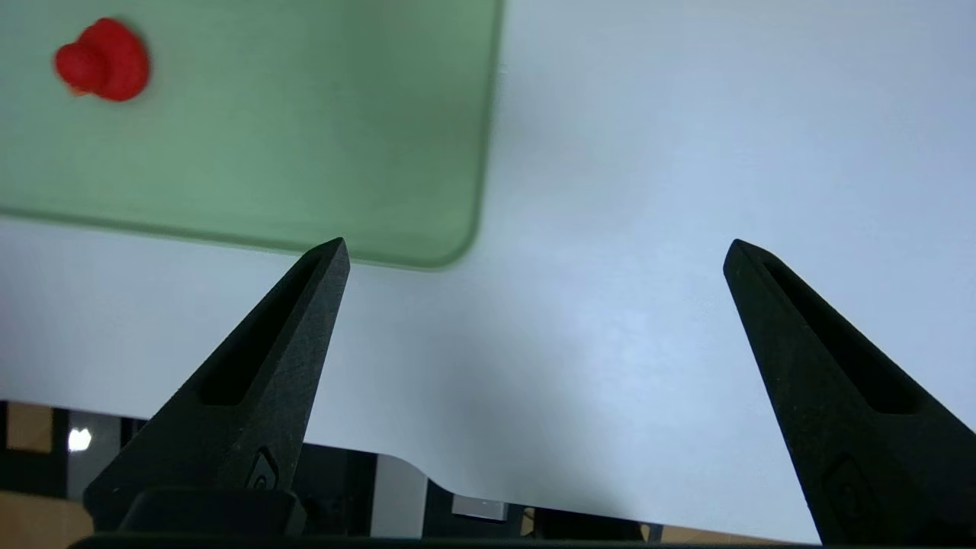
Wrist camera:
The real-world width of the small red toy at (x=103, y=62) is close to 2.0 inches.
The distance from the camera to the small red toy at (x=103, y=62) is 12.1 inches.
